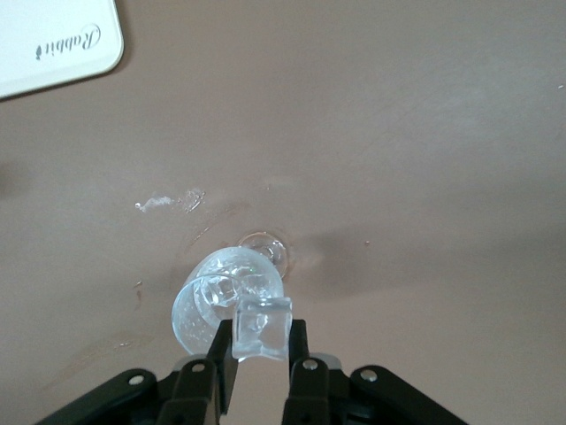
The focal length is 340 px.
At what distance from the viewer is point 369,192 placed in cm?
40.6

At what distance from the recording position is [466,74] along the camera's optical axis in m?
0.39

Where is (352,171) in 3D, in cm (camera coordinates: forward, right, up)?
(40.5, 8.0, 5.0)

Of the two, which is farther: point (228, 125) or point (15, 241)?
point (15, 241)

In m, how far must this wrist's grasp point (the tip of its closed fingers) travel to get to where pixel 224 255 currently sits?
0.06

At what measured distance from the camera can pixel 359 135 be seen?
0.40 m

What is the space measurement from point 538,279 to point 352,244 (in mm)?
221

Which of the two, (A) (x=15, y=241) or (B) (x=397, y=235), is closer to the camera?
(B) (x=397, y=235)

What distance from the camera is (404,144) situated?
0.40 m

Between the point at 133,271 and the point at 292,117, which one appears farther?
the point at 133,271

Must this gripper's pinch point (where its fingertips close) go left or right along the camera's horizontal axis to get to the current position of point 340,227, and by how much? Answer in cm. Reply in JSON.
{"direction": "right", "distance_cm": 7.8}

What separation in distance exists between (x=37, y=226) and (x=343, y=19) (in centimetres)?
45.9

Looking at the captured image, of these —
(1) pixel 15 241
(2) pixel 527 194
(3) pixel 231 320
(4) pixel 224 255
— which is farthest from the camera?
(1) pixel 15 241

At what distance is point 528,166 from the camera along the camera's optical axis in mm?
390

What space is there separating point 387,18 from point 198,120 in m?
0.25

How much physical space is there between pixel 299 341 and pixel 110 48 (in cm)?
43.0

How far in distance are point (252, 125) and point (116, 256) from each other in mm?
238

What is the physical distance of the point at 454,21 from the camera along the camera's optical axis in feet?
1.26

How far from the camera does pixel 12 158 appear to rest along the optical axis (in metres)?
0.43

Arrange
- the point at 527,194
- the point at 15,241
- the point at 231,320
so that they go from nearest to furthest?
the point at 231,320
the point at 527,194
the point at 15,241

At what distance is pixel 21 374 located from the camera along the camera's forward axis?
1.489 feet

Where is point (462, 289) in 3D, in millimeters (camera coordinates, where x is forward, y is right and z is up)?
(406, 211, -90)

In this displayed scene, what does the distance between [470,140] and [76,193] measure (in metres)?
0.48

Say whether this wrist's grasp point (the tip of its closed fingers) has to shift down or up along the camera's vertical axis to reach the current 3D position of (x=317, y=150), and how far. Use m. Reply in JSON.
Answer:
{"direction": "up", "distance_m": 0.134}

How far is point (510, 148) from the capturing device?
0.39 m

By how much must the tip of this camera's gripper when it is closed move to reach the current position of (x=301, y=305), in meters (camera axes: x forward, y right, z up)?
(0.257, 0.031, -0.053)

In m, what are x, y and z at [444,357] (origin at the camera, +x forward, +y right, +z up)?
(0.413, 0.194, -0.174)
